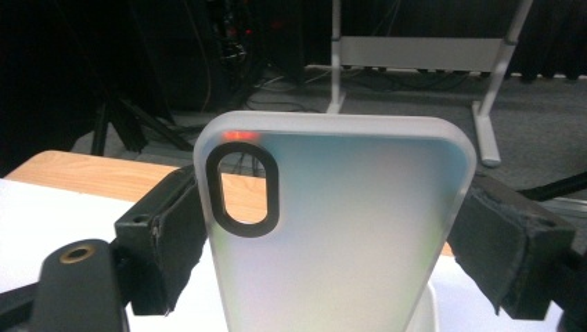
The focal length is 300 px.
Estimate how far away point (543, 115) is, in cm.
149.6
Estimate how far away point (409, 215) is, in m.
0.079
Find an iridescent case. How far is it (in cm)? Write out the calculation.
Position in the image: (324, 266)
Endpoints: (206, 222), (452, 222)
Apparent span = 452 - 206 = 246 px
Physical span ~ 6.6 cm
Depth = focal length * physical span / apparent span = 300 * 6.6 / 246 = 8.0 cm
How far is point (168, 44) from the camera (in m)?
1.330
